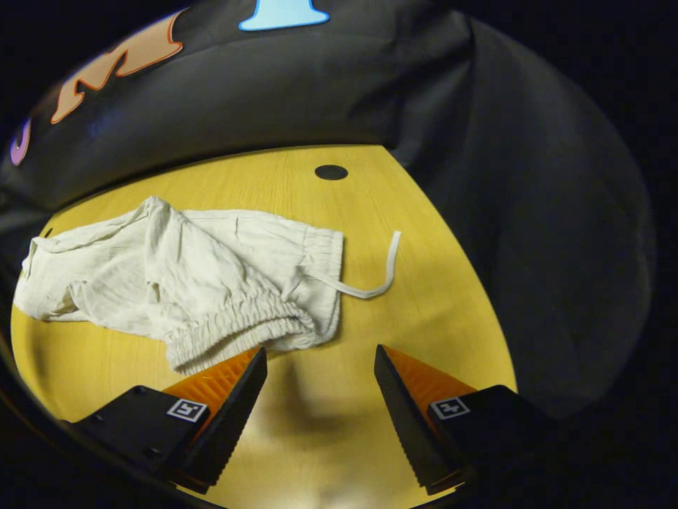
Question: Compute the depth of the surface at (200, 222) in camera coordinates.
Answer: 240 millimetres.

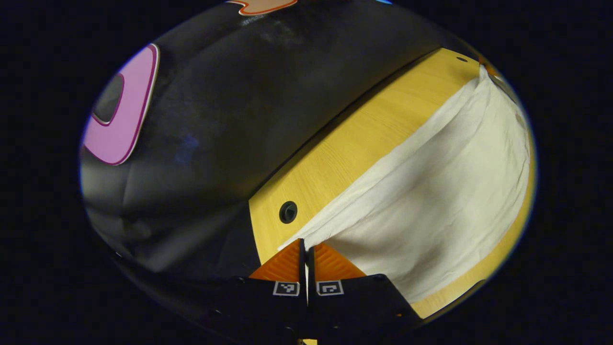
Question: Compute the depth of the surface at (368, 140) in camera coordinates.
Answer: 246 millimetres.

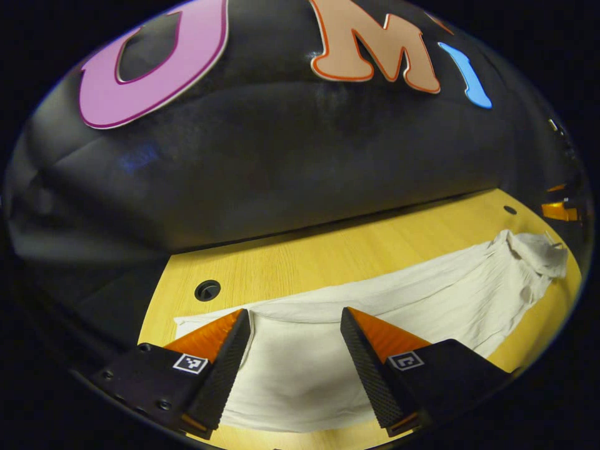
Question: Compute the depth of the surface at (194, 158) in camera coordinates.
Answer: 216 millimetres.

